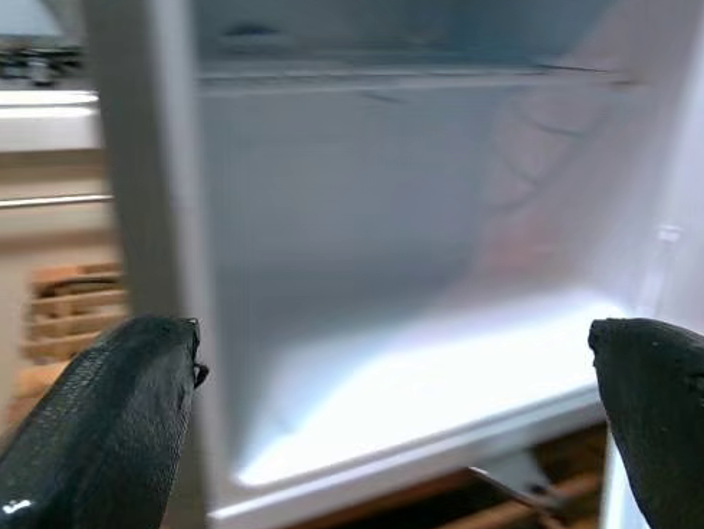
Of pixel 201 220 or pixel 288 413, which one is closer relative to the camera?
pixel 201 220

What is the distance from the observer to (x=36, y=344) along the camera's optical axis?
0.499 meters

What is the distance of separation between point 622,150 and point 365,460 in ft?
1.078

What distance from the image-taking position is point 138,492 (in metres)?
0.074

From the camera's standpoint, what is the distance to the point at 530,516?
0.343 m

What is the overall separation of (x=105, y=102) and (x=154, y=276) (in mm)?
73

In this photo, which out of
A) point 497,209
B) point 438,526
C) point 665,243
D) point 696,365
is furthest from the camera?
point 497,209

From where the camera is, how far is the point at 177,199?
23.7 cm

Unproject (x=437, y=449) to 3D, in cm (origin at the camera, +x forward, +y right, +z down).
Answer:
(34.1, 5.0, 10.9)

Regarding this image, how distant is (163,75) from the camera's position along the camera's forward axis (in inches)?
8.59

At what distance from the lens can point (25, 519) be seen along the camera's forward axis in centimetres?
5.5

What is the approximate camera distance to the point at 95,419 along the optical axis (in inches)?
2.56

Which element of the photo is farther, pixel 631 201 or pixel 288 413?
pixel 631 201

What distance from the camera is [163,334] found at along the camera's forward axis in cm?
8.7

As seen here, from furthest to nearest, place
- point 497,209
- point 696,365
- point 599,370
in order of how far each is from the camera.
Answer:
point 497,209
point 599,370
point 696,365

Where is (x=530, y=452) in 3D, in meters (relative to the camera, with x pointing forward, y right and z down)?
(0.361, 0.112, 0.118)

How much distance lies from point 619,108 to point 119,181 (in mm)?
398

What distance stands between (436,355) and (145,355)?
1.188 feet

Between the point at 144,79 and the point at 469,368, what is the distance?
0.289 m

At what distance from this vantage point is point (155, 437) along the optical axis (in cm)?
8.0

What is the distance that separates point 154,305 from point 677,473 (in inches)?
8.52

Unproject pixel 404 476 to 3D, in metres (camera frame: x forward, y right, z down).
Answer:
(0.335, 0.030, 0.123)
